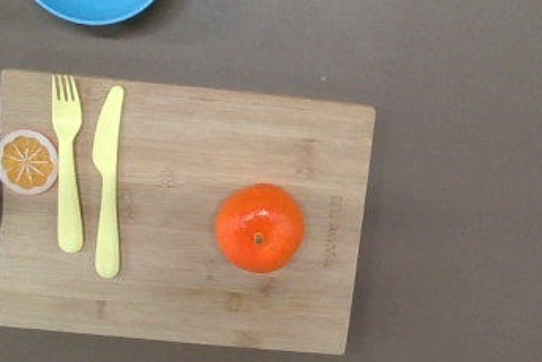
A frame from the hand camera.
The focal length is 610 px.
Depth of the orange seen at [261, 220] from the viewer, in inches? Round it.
20in
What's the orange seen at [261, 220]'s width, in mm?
75mm
